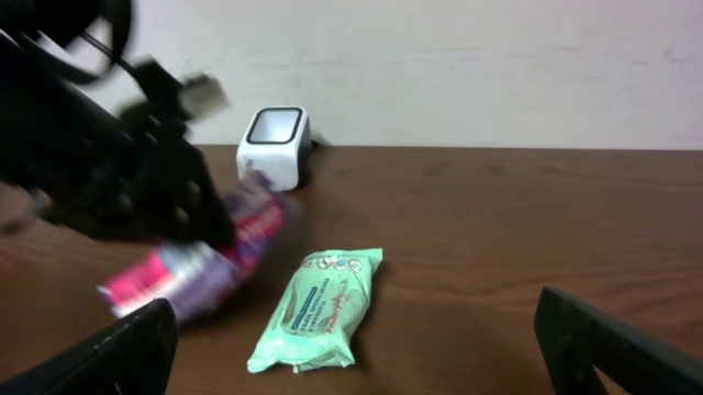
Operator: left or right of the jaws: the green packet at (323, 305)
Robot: left
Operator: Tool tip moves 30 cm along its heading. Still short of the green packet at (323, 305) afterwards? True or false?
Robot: false
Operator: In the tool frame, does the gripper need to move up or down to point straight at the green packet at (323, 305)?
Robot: down
